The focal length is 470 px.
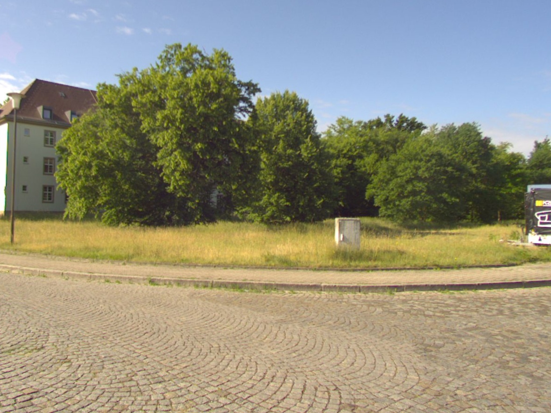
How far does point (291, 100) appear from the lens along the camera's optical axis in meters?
43.1

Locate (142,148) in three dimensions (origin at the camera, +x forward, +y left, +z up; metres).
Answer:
(30.02, 8.83, 3.76)

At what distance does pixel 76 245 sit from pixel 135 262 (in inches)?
160

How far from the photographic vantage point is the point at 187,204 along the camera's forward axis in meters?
28.9

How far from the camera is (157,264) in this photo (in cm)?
1191

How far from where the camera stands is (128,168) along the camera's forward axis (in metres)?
29.6

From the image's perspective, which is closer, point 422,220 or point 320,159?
point 320,159

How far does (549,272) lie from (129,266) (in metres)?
10.9

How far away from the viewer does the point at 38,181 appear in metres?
55.1

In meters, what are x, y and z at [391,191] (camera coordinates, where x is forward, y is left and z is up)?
(51.33, -12.08, 1.59)

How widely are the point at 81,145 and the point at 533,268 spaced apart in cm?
2440

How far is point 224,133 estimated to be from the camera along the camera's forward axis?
26.2 m

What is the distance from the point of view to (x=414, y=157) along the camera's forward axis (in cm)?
5136

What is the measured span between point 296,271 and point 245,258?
1584 millimetres

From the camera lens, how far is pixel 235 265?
465 inches

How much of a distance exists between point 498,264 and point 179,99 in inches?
711

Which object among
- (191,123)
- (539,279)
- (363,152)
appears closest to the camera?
(539,279)

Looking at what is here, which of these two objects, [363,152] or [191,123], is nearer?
[191,123]

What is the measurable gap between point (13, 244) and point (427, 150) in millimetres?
43896

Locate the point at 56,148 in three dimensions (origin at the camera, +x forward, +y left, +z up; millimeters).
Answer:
(56866, 28224, 7263)

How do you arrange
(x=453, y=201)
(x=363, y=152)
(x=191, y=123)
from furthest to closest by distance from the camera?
(x=363, y=152) > (x=453, y=201) > (x=191, y=123)

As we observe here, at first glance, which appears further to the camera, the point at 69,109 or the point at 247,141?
the point at 69,109

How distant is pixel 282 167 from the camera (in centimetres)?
4040
